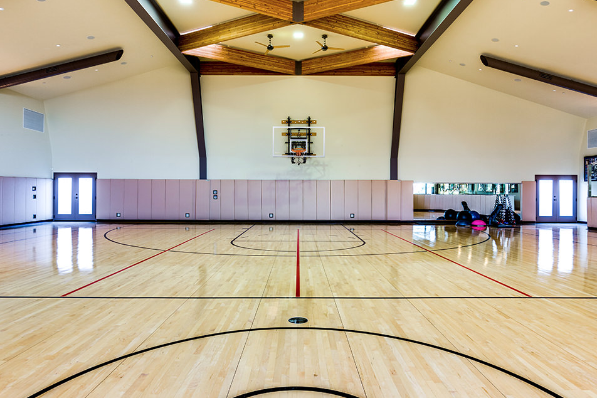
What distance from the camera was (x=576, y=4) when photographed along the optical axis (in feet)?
27.8

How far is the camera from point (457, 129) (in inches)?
627

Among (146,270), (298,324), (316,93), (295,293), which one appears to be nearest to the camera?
(298,324)

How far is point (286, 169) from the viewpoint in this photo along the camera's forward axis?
16.3 metres

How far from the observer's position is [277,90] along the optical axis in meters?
15.6

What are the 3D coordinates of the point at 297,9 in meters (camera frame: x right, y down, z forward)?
(-0.03, -5.01, 9.87)

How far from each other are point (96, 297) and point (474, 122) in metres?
15.4

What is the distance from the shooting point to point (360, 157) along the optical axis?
1623cm

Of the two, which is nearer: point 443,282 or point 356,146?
point 443,282

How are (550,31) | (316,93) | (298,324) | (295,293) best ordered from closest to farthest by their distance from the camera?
(298,324) < (295,293) < (550,31) < (316,93)

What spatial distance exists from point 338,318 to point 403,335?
0.77 meters

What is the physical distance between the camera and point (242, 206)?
1637cm

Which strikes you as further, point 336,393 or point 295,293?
point 295,293

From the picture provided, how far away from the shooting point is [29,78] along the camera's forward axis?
481 inches

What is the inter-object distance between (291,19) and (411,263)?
22.7 ft

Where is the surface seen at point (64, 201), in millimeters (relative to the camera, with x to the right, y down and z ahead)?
(-10230, 78, 16589)

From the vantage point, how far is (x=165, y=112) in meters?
15.6

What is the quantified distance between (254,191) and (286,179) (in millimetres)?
1491

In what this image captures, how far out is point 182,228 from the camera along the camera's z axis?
47.4 feet

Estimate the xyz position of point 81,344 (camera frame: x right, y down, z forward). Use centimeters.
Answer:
(-199, 133, 354)

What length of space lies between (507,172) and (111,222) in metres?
17.0

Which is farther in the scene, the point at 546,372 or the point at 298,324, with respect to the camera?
the point at 298,324

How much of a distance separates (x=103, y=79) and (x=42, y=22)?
528 cm
